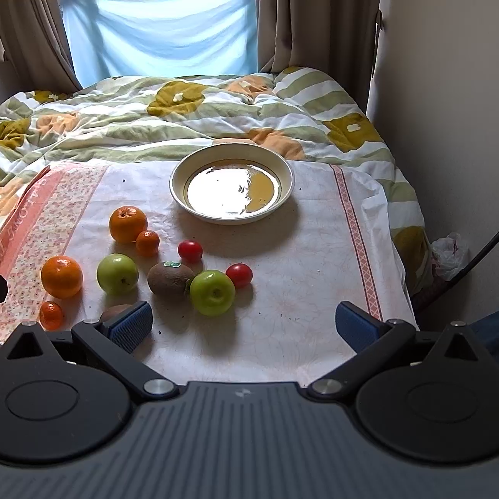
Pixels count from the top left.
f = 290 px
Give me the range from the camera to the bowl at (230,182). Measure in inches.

It's 19.1 in away.

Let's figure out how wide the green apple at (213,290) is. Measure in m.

That'd be about 0.052 m.

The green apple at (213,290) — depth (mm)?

311 mm.

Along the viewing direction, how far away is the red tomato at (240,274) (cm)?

I'd estimate 34.8 cm.

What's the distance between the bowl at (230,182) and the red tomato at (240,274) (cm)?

That's roughly 19.6 cm.

